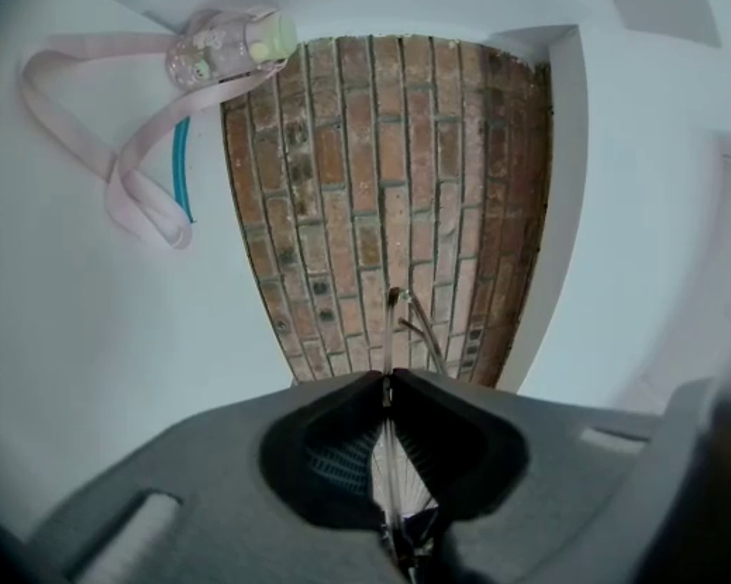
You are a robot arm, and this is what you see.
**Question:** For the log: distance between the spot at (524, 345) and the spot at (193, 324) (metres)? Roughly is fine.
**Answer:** Roughly 0.77 m

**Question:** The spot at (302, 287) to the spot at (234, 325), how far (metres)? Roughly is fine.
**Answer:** Roughly 0.17 m

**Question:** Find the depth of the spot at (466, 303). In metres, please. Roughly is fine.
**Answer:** Roughly 0.54 m

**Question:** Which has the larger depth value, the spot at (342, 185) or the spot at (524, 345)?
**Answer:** The spot at (524, 345)

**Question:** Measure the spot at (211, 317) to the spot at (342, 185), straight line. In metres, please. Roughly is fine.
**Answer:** Roughly 0.34 m

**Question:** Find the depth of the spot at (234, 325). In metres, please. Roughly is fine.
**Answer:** Roughly 0.40 m

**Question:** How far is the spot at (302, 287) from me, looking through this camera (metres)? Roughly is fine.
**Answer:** Roughly 0.50 m

